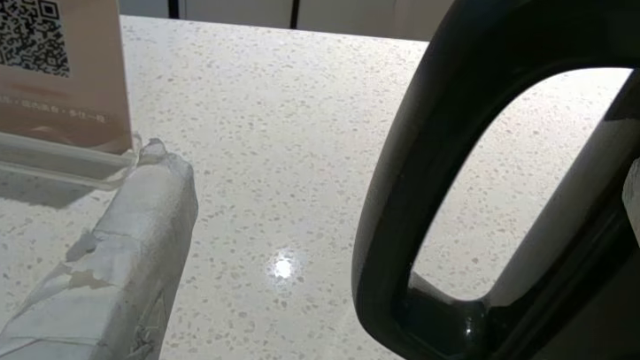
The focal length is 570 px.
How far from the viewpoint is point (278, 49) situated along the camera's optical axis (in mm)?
468

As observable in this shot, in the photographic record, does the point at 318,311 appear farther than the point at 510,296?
Yes

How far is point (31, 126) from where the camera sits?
344 mm

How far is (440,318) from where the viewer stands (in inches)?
7.43

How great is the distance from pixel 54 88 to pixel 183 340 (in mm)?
158

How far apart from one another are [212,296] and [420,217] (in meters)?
0.169

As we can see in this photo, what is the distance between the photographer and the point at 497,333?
18.4 centimetres

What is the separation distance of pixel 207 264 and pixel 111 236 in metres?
0.219

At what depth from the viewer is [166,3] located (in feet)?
5.447

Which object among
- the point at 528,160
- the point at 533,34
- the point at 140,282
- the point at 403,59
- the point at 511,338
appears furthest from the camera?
the point at 403,59

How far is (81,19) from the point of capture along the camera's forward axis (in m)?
0.296

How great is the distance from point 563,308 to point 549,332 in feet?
0.038

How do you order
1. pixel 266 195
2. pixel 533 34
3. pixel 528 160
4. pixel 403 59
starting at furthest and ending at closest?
pixel 403 59 → pixel 528 160 → pixel 266 195 → pixel 533 34

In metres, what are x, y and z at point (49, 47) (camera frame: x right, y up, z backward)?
(-0.139, 0.068, -0.309)

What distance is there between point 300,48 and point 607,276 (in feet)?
1.217

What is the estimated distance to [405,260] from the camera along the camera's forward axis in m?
0.165

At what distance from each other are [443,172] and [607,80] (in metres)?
0.447

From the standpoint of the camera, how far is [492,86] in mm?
125

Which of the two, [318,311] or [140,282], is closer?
[140,282]

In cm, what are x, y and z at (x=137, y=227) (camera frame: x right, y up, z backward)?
(-2.9, -0.8, -9.4)

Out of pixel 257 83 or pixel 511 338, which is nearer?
pixel 511 338

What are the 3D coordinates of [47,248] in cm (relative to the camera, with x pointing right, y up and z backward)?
(-14.0, -3.6, -30.2)

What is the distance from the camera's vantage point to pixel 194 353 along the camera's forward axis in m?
0.268
